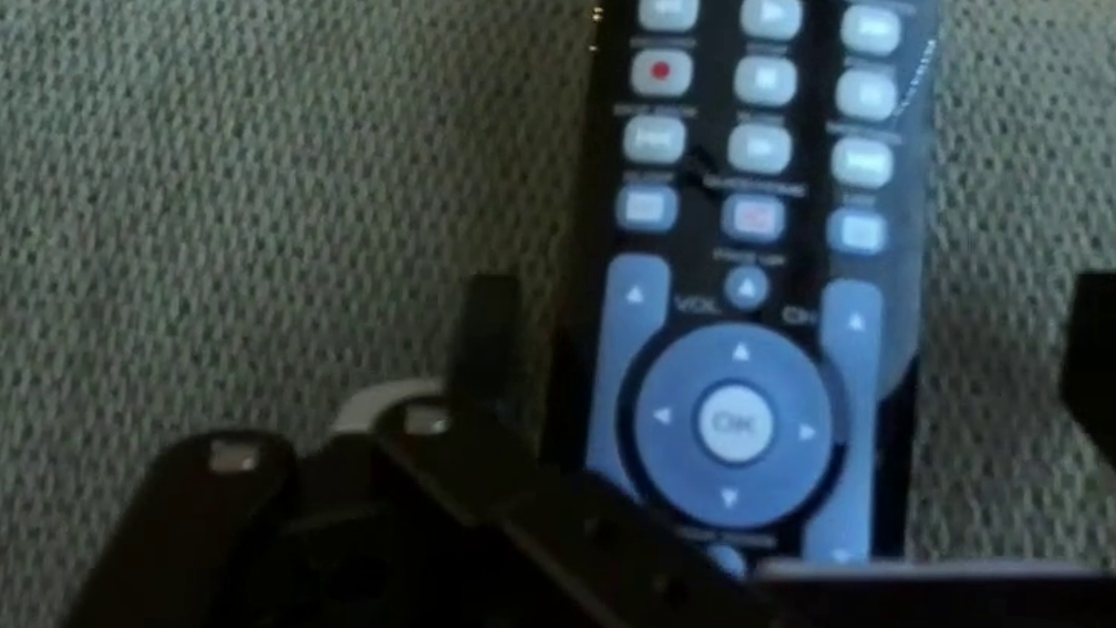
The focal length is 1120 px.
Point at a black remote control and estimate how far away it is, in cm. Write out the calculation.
Pixel: (738, 327)
Opposite edges: (583, 156), (931, 182)
Apparent size = √((931 − 583)² + (182 − 156)²) = 349 px
Real size ≈ 4.8 cm
Depth = focal length × real size ÷ apparent size = 1120 × 4.8 ÷ 349 = 15.4 cm
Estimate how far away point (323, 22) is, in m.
0.191
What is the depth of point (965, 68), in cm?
18.8
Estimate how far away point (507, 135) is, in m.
0.183
